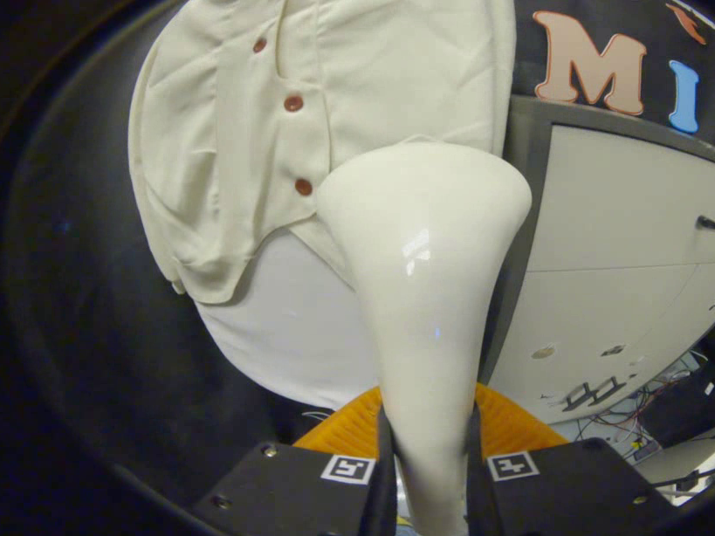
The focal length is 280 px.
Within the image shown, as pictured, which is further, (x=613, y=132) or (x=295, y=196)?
(x=295, y=196)

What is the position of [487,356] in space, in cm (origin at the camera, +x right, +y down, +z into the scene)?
(15.0, 12.5, 29.6)

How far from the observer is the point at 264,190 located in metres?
0.208

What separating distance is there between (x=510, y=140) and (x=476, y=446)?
0.199m

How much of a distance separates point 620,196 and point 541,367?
11.69 inches

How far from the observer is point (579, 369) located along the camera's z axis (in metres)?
0.311

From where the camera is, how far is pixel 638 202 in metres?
0.128

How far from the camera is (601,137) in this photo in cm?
10.9

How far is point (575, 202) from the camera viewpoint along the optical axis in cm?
14.8

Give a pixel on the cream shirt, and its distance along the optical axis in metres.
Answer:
(325, 76), 0.151 metres

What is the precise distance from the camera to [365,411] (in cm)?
11.2

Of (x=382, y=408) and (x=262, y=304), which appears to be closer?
(x=382, y=408)

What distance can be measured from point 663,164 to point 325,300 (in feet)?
1.077

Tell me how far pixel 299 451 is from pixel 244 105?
0.238 m

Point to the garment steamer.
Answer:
(424, 294)

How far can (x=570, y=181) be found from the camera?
0.139 m

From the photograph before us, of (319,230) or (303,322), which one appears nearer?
(319,230)

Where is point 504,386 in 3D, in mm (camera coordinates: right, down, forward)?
(214, 217, 358)

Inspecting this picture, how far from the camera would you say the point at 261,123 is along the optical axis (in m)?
0.176
